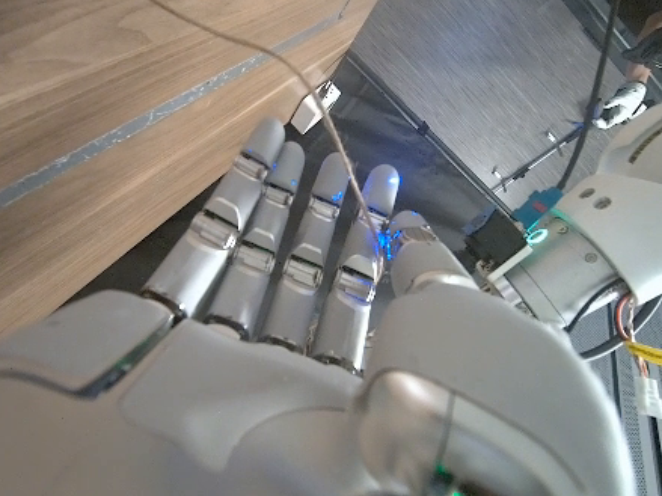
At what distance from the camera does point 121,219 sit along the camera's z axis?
1.342ft

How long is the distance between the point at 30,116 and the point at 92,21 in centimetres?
6.9

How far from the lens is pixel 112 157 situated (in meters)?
0.307

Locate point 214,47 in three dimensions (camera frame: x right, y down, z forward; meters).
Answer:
(-0.118, -0.185, 0.337)

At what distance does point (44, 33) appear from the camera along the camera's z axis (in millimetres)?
178

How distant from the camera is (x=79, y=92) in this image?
0.738 ft

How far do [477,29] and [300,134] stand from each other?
1.398 m

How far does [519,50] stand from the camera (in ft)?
5.742

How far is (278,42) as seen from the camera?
1.520ft

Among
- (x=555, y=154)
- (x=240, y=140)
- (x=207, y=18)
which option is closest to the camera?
(x=207, y=18)

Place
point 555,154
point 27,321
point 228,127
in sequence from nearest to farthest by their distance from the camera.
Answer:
point 27,321, point 228,127, point 555,154

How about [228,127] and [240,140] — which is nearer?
[228,127]

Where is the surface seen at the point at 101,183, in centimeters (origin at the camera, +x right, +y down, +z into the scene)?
(-23.1, -6.0, 32.0)

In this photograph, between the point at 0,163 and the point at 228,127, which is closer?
the point at 0,163

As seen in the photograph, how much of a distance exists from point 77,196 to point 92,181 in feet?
0.062

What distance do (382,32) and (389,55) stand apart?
11.4 centimetres

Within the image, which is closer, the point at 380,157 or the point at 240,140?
the point at 240,140

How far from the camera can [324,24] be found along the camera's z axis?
57.8 centimetres

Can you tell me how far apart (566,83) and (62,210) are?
2099 millimetres

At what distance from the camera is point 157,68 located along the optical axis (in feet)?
0.921

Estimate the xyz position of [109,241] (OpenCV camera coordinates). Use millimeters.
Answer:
(-299, -7, 425)

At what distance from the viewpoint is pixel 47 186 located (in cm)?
25.6

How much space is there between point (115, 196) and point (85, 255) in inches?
3.65
